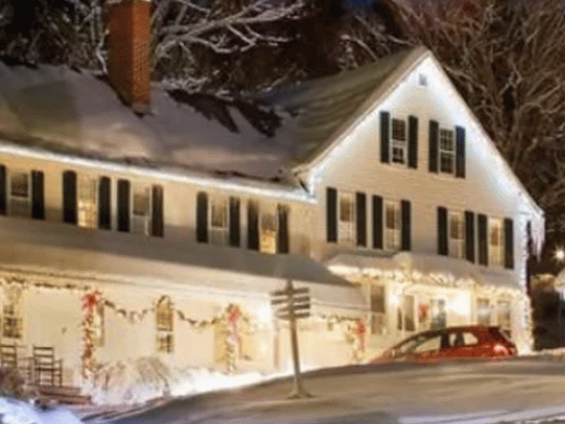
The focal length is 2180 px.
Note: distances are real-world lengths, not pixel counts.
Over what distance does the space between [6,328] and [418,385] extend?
14.3 m

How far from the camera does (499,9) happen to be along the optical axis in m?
65.5

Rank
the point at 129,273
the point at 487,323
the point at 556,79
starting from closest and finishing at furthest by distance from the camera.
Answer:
the point at 129,273 < the point at 487,323 < the point at 556,79

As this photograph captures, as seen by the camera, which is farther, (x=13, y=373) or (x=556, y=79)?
(x=556, y=79)

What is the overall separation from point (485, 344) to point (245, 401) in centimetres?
1067

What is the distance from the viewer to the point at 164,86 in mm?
52386

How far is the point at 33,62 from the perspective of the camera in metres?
48.9

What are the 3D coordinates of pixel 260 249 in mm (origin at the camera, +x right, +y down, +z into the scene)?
(-494, 820, 48028)

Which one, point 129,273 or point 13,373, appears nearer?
point 13,373

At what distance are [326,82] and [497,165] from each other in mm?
4661

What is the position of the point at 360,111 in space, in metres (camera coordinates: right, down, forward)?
(1.79, -2.31, 49.84)

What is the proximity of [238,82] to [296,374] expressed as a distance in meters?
43.2

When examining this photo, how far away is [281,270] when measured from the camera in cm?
4692

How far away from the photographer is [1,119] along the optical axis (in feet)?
147

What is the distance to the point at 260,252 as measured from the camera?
4768 centimetres

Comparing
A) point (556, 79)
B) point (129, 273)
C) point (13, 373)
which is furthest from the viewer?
point (556, 79)

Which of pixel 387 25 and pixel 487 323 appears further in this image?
pixel 387 25

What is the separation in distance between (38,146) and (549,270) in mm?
25924

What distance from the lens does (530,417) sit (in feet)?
81.1

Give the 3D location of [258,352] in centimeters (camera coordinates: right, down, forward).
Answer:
(-50, 300, 4660)

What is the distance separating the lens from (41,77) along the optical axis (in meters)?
47.6

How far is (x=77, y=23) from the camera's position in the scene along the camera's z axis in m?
62.2

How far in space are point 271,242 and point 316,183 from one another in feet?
6.64
